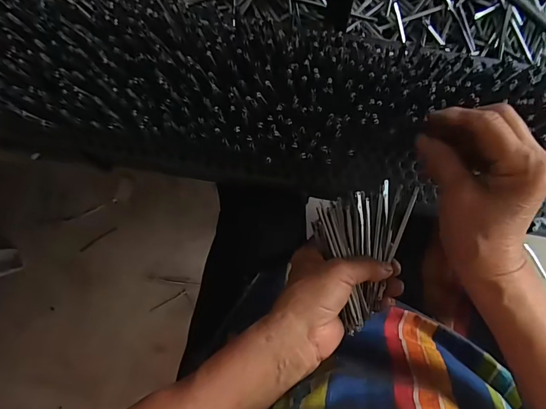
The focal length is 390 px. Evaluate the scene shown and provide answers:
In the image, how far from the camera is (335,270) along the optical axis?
0.299m

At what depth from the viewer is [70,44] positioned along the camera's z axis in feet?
1.121

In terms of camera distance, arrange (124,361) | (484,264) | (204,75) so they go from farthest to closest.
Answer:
1. (124,361)
2. (204,75)
3. (484,264)

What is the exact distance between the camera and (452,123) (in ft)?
0.860

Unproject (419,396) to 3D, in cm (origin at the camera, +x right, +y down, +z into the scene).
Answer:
(11.2, 14.5, 27.3)

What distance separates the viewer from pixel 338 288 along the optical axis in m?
0.294

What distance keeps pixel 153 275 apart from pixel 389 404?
78.3cm

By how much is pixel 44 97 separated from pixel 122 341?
29.12 inches

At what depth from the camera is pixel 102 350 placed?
912 mm

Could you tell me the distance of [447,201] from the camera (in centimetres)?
26.1

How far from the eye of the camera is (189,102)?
0.332 metres

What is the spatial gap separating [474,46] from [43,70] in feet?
1.334

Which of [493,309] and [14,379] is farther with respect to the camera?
[14,379]

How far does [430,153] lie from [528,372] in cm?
16.9

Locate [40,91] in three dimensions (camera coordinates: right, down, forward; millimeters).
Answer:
(-184, -88, 340)

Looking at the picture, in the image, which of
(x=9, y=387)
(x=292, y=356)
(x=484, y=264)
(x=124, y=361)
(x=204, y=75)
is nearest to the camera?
(x=484, y=264)

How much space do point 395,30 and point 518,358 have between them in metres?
0.337

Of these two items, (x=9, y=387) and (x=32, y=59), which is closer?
(x=32, y=59)

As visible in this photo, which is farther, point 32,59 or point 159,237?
point 159,237

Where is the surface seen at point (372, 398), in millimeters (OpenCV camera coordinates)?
(74, 143, 268)

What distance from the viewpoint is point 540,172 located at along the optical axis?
0.225 m

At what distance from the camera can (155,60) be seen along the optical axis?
1.090 ft

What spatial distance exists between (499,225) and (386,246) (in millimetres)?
112
